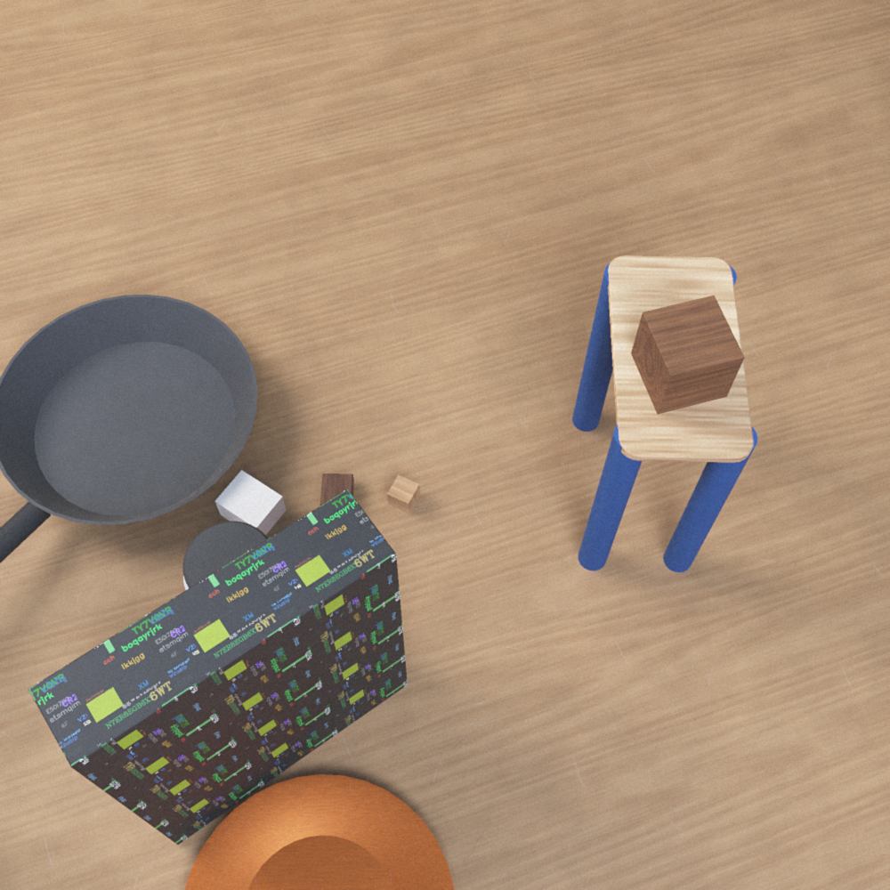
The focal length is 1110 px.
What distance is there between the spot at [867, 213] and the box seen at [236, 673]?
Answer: It's about 33.5 inches.
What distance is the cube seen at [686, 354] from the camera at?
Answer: 29.5 inches.
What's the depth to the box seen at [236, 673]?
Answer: 26.1 inches or so.
